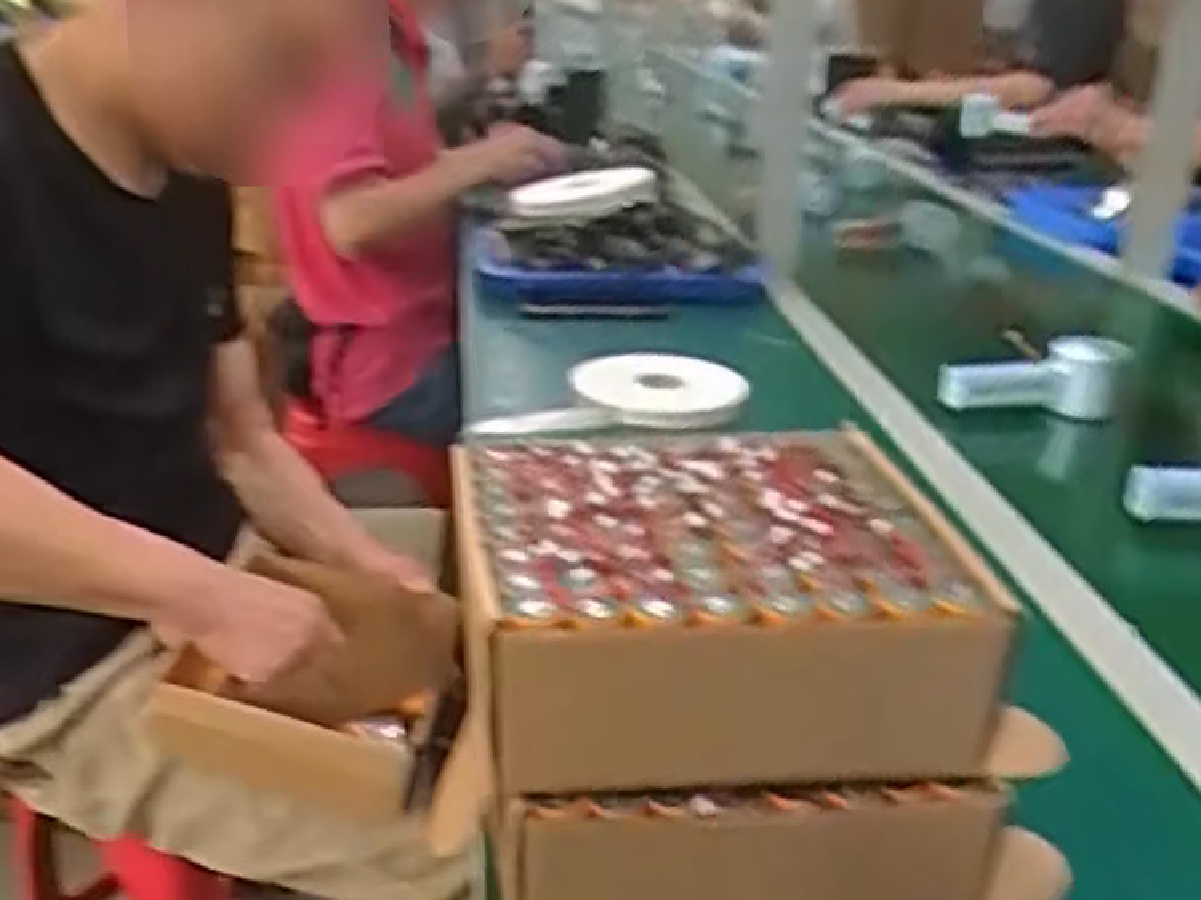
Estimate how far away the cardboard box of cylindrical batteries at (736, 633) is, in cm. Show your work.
Edges: (465, 626), (1018, 602)
True size ≈ 23.1 cm
Size in pixels = √((1018 − 465)² + (626 − 602)²) = 554 px
Focal length ≈ 1250 px
Distance from the camera = focal length × true size / size in pixels = 1250 × 23.1 / 554 = 52.1 cm
